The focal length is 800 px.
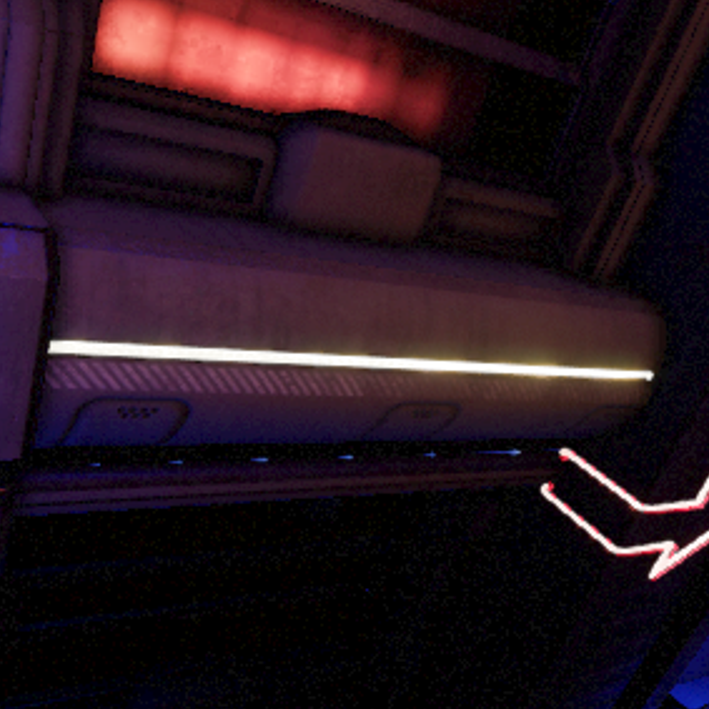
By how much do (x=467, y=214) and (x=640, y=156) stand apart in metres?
1.36

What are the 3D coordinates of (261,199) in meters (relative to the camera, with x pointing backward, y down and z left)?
(-4.88, -0.90, 0.58)

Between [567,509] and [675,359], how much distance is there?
1489 mm

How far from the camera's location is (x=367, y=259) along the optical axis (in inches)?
188

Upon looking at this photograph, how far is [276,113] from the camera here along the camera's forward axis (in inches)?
196

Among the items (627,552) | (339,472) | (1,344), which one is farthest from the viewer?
(627,552)

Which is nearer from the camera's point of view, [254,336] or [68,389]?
[68,389]

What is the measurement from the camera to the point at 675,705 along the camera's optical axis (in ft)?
31.2

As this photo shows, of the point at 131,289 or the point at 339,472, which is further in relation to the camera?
the point at 339,472

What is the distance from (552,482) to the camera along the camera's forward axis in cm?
683

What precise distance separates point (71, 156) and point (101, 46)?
0.59 m

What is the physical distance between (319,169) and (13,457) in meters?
2.45

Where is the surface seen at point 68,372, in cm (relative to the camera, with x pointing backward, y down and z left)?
(-357, 9, 132)

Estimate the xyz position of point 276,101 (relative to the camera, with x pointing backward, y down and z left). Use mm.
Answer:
(-4938, -1480, 490)

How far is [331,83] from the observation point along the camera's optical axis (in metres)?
5.09

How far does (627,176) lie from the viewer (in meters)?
6.16

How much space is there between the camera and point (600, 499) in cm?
655

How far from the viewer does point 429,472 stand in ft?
19.4

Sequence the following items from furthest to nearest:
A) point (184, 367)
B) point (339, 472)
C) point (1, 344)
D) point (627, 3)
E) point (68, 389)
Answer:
point (627, 3), point (339, 472), point (184, 367), point (68, 389), point (1, 344)

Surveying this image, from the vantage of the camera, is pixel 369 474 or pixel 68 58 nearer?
pixel 68 58

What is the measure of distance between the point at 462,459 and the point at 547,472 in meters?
0.96

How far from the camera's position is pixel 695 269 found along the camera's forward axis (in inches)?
240

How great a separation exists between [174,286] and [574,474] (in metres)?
4.18
